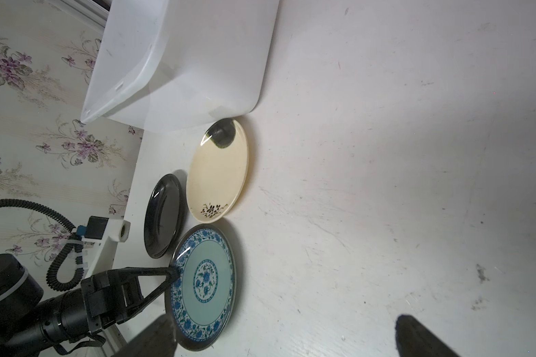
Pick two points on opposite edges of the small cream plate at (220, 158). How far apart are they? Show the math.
Real span ≈ 15.1 cm
Edge pixels: (204, 223), (232, 119)
Apparent span = √((232 − 204)² + (223 − 119)²) = 108 px
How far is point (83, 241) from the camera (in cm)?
32.5
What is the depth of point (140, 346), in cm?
7.4
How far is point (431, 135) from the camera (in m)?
0.180
